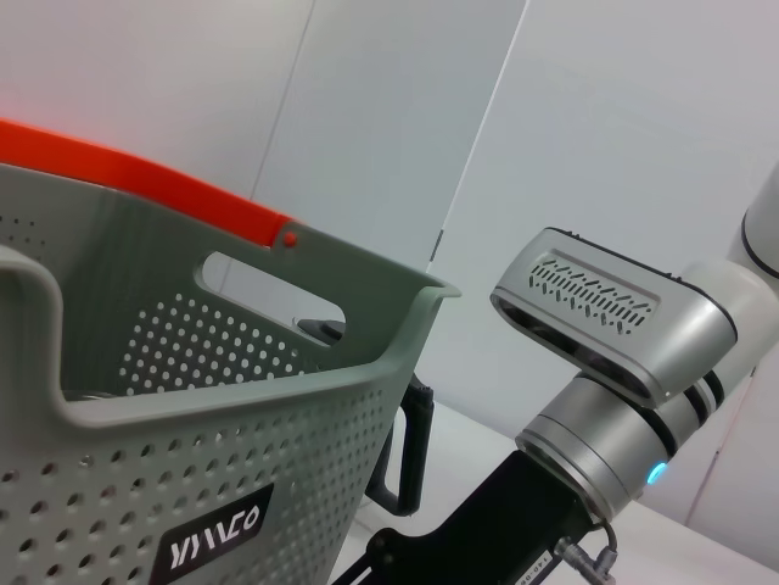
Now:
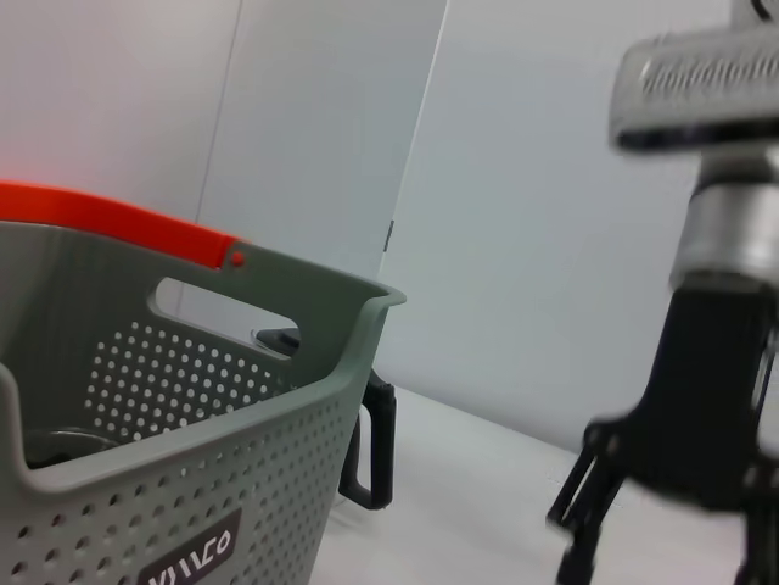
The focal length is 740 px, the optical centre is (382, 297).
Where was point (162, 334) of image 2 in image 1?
[205, 309]
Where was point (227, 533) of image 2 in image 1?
[256, 508]
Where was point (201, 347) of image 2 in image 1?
[242, 326]
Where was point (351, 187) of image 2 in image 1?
[405, 189]
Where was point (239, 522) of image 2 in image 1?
[269, 499]
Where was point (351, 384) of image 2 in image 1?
[397, 372]
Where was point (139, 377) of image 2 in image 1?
[177, 350]
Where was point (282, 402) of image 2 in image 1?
[327, 378]
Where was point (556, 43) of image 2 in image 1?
[630, 63]
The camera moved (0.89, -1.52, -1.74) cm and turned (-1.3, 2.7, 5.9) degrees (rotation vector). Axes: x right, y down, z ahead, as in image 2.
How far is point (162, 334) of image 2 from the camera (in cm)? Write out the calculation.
Match in image 1: (205, 309)
Lens distortion: small
Without the rotation = (205, 309) rotated by (1.3, -2.7, -5.9) degrees = (169, 312)
Parallax in y = 312 - 334 = -22 px
Pixels from centre = 312 - 297 = 15 px
Depth = (focal length * move down - pixels from centre * move ahead) / parallax = (740 * (-1.52) - 15 * (-1.74)) / (-22) = (-1124.8 - (-26.1)) / (-22) = -1098.7 / (-22) = 49.9 cm
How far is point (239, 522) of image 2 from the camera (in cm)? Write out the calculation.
Match in image 1: (269, 499)
Lens distortion: small
Without the rotation = (269, 499) rotated by (1.3, -2.7, -5.9) degrees = (255, 495)
Parallax in y = 495 - 522 = -27 px
Pixels from centre = 495 - 297 = 198 px
Depth = (focal length * move down - pixels from centre * move ahead) / parallax = (740 * (-1.52) - 198 * (-1.74)) / (-27) = (-1124.8 - (-344.52)) / (-27) = -780.28 / (-27) = 28.9 cm
